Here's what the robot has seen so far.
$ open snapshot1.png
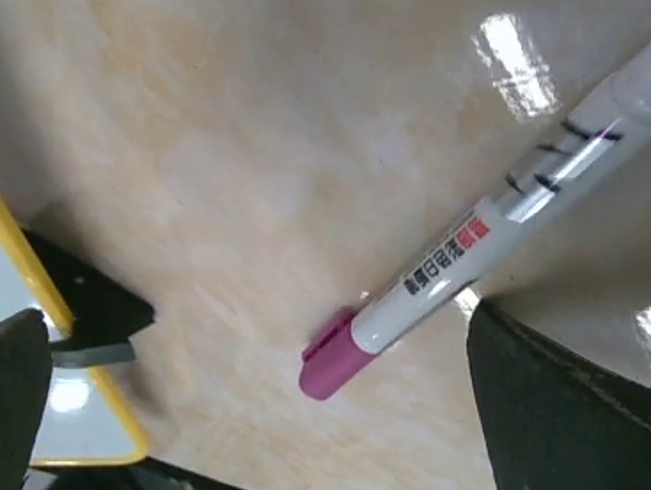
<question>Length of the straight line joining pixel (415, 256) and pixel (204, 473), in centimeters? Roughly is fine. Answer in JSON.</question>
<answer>{"answer_cm": 29}</answer>
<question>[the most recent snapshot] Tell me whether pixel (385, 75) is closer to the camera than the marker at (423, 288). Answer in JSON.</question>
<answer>{"answer": true}</answer>
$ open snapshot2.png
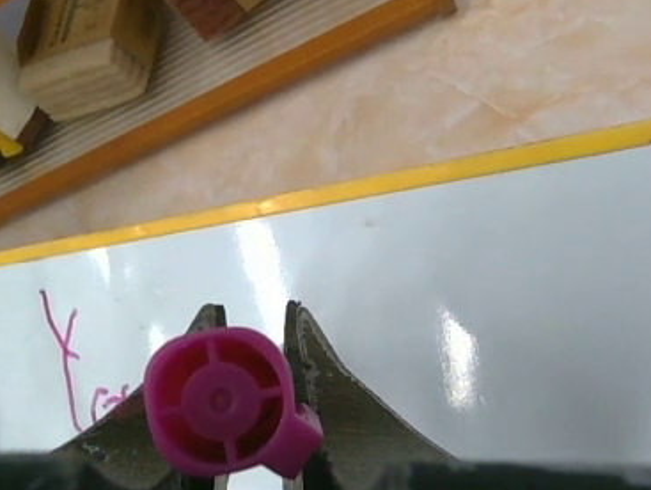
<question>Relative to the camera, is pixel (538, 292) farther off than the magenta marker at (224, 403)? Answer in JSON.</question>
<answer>{"answer": true}</answer>
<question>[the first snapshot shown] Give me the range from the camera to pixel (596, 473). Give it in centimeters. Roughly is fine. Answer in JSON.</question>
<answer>{"answer_cm": 10}</answer>
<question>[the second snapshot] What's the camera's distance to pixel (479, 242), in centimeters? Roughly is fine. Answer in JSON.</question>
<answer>{"answer_cm": 18}</answer>
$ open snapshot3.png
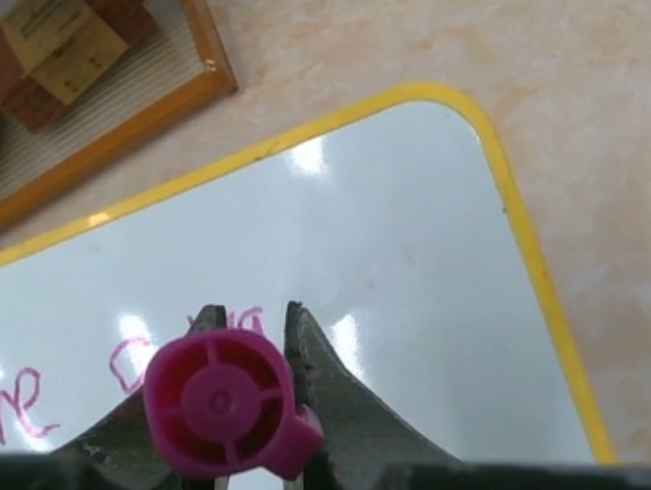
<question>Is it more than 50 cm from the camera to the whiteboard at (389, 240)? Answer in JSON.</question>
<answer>{"answer": false}</answer>
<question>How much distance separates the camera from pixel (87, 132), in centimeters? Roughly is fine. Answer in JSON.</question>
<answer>{"answer_cm": 58}</answer>
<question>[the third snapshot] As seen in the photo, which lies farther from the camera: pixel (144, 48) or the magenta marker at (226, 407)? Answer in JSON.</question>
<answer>{"answer": "pixel (144, 48)"}</answer>
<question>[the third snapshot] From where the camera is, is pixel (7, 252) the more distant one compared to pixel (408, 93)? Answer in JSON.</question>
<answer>{"answer": true}</answer>
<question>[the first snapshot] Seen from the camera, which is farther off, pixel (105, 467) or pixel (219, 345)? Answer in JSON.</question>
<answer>{"answer": "pixel (105, 467)"}</answer>
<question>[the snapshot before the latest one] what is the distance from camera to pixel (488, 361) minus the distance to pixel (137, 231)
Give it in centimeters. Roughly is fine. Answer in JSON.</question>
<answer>{"answer_cm": -5}</answer>
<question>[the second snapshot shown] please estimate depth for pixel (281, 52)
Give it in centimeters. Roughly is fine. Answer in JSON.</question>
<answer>{"answer_cm": 50}</answer>
